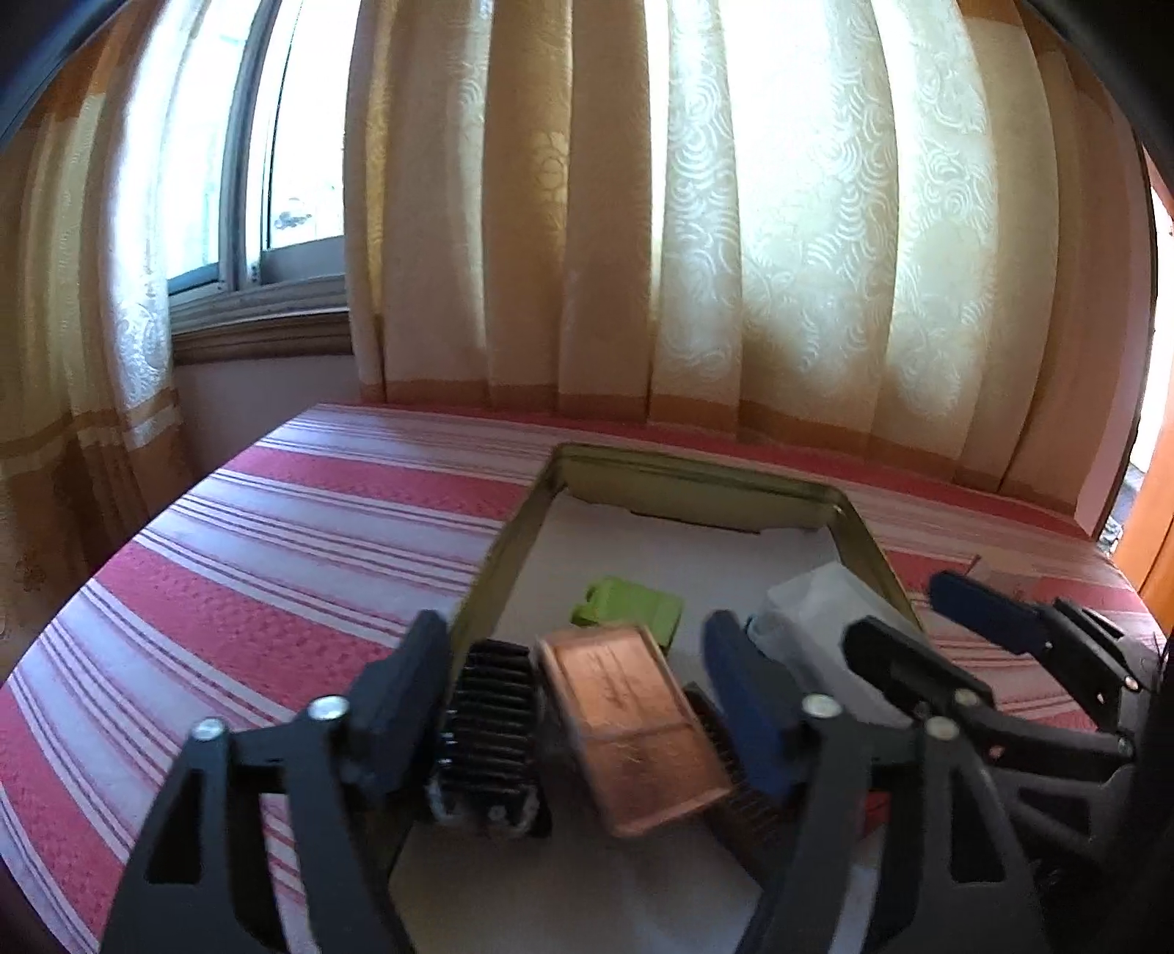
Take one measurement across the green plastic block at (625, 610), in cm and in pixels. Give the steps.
Physical size ≈ 4.2 cm
Endpoints: (583, 597), (678, 626)
Size in the image = √((678 - 583)² + (626 - 597)²) = 99 px
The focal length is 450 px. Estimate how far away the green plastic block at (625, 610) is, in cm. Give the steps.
Depth = focal length × physical size / size in the image = 450 × 4.2 / 99 = 19.1 cm
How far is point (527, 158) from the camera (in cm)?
31.5
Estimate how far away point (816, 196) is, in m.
0.304
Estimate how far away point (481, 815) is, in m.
0.091
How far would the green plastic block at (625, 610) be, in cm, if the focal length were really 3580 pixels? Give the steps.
Depth = focal length × physical size / size in the image = 3580 × 4.2 / 99 = 151.9 cm
